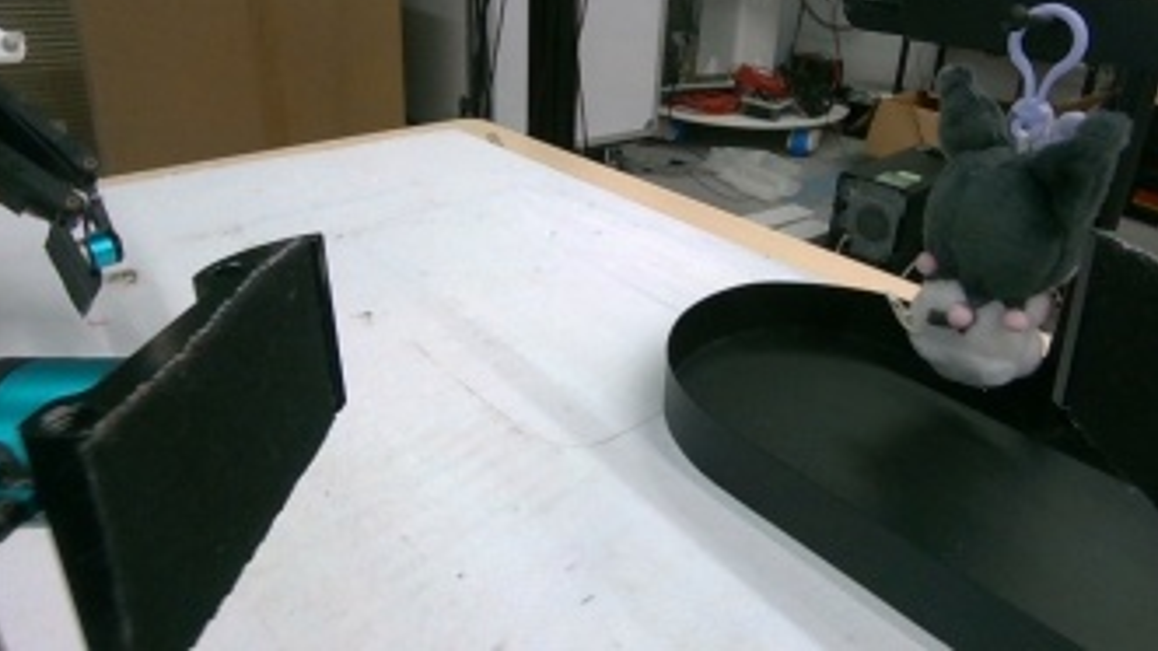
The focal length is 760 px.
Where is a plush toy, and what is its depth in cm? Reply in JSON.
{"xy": [1019, 194], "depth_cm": 28.6}
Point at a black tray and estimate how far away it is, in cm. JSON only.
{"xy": [998, 537], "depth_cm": 28.7}
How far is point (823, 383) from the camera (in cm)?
37.8
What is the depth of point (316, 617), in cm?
24.2
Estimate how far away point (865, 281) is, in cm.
52.8
